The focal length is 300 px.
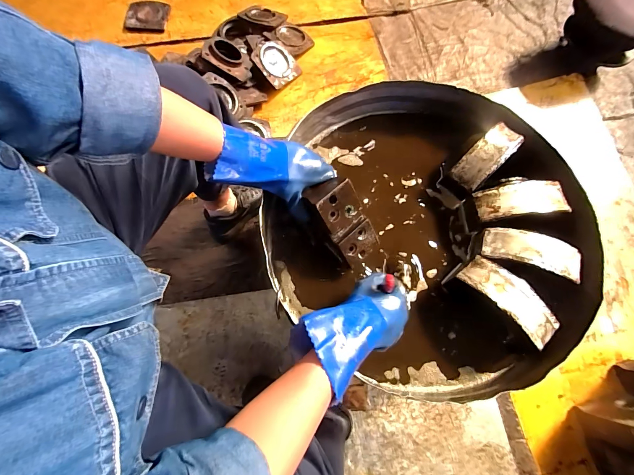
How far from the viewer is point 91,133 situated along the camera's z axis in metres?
0.27

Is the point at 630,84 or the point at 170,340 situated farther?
the point at 630,84

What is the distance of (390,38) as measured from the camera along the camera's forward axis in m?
1.26

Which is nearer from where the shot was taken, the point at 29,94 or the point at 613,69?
the point at 29,94

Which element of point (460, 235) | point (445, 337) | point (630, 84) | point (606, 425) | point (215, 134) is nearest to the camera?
point (215, 134)

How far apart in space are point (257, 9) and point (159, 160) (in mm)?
1149

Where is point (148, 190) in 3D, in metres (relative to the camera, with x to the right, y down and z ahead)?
(-0.268, -0.074, 0.474)

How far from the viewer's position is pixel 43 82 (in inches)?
8.90

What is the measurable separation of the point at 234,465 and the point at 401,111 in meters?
0.69

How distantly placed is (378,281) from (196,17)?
4.785 ft

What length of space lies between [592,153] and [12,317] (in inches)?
60.85

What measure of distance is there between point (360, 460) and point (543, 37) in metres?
1.69

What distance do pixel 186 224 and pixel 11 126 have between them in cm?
72.1

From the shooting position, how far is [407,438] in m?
0.75

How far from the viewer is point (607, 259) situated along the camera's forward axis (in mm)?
968

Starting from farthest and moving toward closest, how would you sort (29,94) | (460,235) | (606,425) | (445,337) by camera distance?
(606,425) > (460,235) > (445,337) > (29,94)

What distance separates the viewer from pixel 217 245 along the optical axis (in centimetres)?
90.4

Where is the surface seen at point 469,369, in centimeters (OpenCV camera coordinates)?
(26.7, 23.1, 52.4)

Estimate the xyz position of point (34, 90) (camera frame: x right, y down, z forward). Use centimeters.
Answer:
(-20.6, -10.7, 21.8)

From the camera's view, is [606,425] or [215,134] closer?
[215,134]

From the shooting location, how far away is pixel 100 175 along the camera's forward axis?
0.43m

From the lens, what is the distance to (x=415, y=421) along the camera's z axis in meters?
0.75

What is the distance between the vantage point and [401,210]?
2.002 ft
